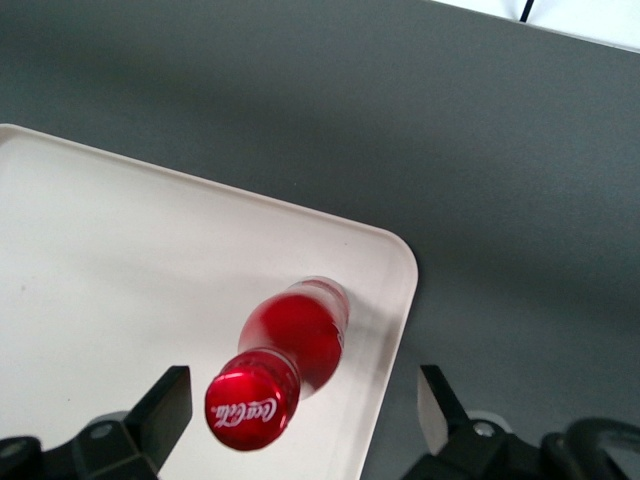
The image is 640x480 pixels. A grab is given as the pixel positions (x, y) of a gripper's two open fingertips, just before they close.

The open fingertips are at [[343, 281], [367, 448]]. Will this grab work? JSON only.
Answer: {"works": false, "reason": "misses"}

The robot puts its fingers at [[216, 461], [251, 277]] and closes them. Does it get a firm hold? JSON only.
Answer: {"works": true}

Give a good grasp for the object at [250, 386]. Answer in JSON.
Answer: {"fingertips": [[212, 340], [322, 414]]}

